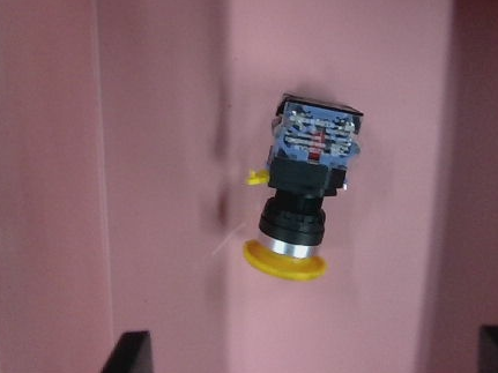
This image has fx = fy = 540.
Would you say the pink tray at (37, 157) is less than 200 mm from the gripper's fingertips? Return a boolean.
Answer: true
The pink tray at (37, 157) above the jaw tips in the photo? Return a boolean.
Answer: true
